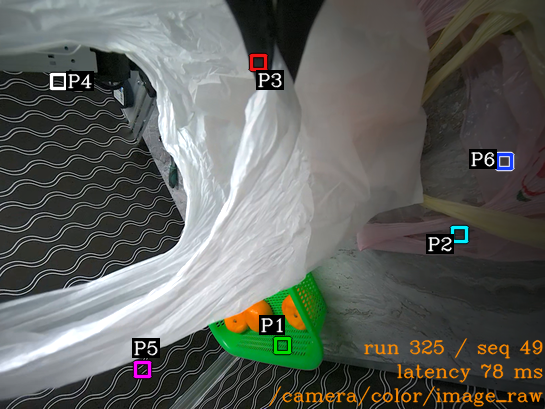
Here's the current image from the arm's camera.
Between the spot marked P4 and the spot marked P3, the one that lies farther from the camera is the spot marked P4.
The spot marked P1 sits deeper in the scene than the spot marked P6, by 237mm.
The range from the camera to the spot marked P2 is 286mm.
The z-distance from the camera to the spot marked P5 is 601mm.
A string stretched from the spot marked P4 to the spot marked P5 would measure 795mm.
